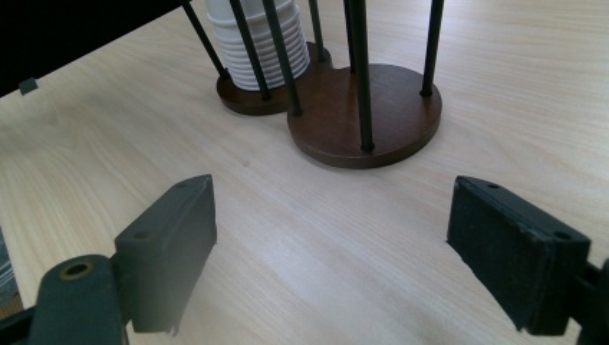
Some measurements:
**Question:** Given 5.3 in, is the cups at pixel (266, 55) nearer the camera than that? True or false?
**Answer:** false

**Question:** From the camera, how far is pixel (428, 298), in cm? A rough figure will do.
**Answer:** Estimated at 14 cm.

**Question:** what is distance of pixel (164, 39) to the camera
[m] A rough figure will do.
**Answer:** Pixel (164, 39) sits about 0.43 m away.

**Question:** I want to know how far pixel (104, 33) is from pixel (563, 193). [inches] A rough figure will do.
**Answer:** Close to 31 in.

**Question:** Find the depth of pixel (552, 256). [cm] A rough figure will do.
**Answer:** Depth: 6 cm.

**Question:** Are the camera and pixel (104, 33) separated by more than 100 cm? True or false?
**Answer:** false

